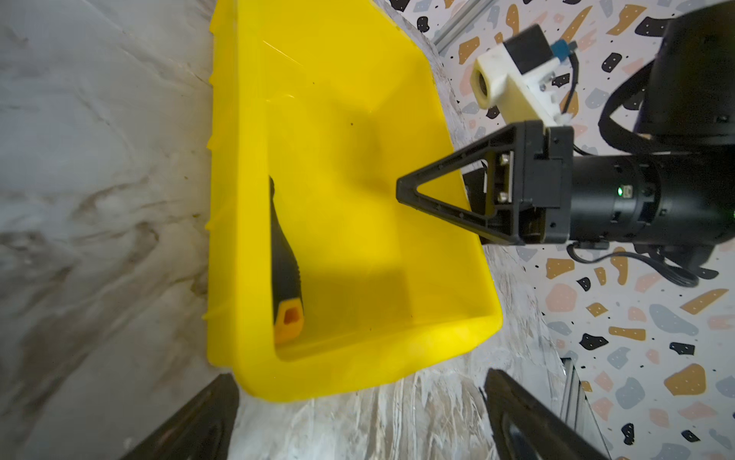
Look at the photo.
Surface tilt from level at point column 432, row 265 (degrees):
85
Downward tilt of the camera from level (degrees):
40
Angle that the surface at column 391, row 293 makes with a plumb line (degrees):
86
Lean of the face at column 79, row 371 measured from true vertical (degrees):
90
